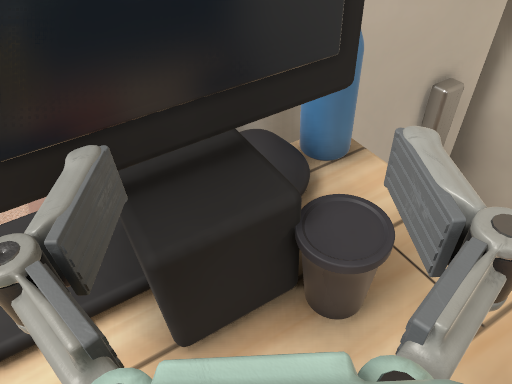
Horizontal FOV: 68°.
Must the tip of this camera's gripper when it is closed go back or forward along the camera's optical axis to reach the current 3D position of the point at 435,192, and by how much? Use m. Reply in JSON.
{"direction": "back", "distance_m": 0.034}

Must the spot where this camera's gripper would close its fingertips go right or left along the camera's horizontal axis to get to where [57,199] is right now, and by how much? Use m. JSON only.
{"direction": "left", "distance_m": 0.055}

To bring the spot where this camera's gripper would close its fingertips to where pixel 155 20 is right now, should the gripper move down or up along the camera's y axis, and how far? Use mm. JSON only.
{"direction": "up", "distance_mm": 82}

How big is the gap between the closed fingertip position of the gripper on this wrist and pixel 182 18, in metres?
0.121

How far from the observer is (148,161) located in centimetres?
30.1

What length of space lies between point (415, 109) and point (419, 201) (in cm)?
74.4

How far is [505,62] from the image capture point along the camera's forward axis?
860 mm

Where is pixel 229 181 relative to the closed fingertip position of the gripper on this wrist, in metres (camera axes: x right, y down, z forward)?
(-0.018, 0.003, 0.142)

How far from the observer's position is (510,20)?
0.818 metres

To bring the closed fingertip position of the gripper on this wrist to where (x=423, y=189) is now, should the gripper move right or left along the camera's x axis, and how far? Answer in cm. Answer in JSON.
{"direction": "right", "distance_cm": 4.9}

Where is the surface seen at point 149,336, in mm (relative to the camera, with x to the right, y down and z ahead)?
(-90, 122, 320)

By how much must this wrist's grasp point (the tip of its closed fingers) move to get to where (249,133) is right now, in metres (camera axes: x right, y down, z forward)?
(-0.007, -0.063, 0.338)

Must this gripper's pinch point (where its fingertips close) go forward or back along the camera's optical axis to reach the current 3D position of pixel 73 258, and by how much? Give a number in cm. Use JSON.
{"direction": "back", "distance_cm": 3.4}

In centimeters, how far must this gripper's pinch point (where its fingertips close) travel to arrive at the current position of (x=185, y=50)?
12.0

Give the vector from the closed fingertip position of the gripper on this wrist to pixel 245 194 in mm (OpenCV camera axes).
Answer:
(-6, 12, 131)

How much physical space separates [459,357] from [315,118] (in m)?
0.385

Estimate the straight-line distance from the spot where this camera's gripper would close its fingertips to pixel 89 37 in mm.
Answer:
122

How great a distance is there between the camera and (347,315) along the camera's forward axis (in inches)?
12.50

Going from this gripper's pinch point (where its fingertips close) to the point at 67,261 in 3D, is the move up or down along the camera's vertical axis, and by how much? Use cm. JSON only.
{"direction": "down", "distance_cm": 2.9}

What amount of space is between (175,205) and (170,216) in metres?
0.011
